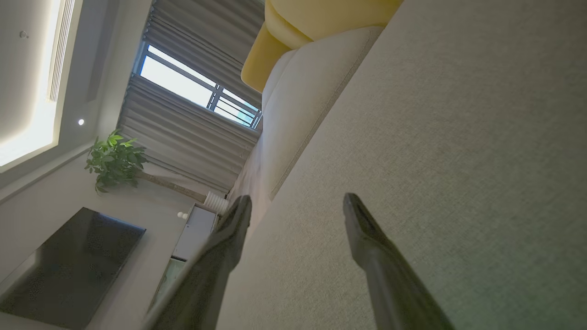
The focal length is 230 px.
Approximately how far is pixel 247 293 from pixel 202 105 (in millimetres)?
3899

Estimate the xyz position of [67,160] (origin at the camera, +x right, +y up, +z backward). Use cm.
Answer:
(-305.1, 30.5, -293.4)

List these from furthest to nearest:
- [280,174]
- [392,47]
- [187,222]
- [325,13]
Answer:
1. [187,222]
2. [325,13]
3. [280,174]
4. [392,47]

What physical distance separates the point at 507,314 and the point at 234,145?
4.072 metres

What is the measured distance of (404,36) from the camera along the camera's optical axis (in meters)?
0.281

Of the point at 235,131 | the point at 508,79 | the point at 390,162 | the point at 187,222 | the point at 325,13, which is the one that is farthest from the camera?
the point at 235,131

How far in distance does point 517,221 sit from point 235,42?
383.5cm

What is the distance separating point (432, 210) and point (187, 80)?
414.0cm

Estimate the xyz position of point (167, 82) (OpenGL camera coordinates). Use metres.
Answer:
(-1.981, 1.584, -3.495)

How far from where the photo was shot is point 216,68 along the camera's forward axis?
3.356 meters

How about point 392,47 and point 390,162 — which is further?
point 392,47

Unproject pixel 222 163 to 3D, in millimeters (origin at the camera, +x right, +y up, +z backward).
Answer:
(-1288, 349, -4075)

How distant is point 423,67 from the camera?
0.219 m

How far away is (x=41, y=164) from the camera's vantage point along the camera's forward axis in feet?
8.705

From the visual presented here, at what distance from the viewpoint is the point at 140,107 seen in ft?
11.527

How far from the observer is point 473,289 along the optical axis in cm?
11.8

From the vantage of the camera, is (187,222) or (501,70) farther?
(187,222)

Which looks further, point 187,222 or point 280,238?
point 187,222

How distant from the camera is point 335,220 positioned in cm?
23.3

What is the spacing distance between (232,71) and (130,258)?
2830 mm

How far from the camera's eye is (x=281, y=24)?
147.6 centimetres

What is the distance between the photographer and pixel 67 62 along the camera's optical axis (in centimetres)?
236.0

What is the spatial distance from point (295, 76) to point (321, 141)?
692 millimetres
